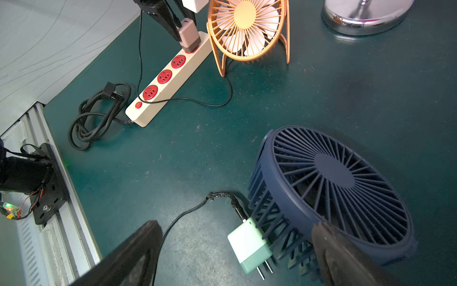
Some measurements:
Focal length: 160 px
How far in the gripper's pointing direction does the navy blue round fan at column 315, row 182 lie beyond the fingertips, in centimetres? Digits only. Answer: 5.1
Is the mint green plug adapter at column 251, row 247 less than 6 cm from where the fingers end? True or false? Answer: False.
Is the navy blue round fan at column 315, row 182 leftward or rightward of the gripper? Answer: right
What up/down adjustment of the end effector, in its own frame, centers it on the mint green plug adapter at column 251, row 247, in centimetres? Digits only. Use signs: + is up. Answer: -11.1
